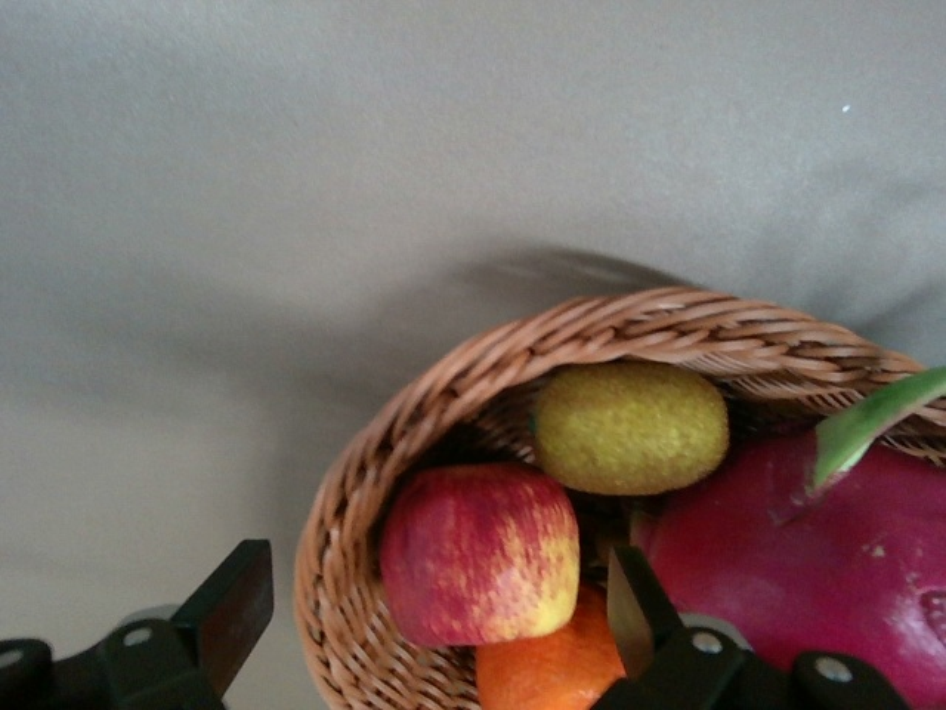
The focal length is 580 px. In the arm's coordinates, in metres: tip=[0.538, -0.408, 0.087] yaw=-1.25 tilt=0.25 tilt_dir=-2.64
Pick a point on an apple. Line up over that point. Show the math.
Apple: pixel (478, 550)
Spot straight below the gripper: (442, 539)
Gap right in the image ≈ 0.011 m
Gap up in the image ≈ -0.003 m
Image right, in the arm's axes = (cos(yaw), sin(yaw)) = (cos(-1.25), sin(-1.25)) = (0.315, -0.949)
Image up, in the arm's axes = (-sin(yaw), cos(yaw)) = (0.949, 0.315)
Move = gap right · image right + gap up · image up = 0.011 · (0.315, -0.949) + (-0.003) · (0.949, 0.315) = (0.001, -0.011) m
Goal = tip + move = (0.538, -0.408) + (0.001, -0.011) = (0.539, -0.419) m
Length of the move = √(0.001² + (-0.011)²) = 0.011 m
Lined up to begin with (within 0.02 m)? 0.011 < 0.02, so yes
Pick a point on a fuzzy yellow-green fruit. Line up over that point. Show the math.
Fuzzy yellow-green fruit: pixel (628, 428)
Spot straight below the gripper: (442, 539)
Gap right in the image ≈ 0.059 m
Gap up in the image ≈ 0.033 m
Image right, in the arm's axes = (cos(yaw), sin(yaw)) = (cos(-1.25), sin(-1.25)) = (0.315, -0.949)
Image up, in the arm's axes = (-sin(yaw), cos(yaw)) = (0.949, 0.315)
Move = gap right · image right + gap up · image up = 0.059 · (0.315, -0.949) + 0.033 · (0.949, 0.315) = (0.050, -0.046) m
Goal = tip + move = (0.538, -0.408) + (0.050, -0.046) = (0.588, -0.454) m
Length of the move = √(0.050² + (-0.046)²) = 0.068 m
Lined up to begin with (within 0.02 m)? 0.068 ≥ 0.02, so no
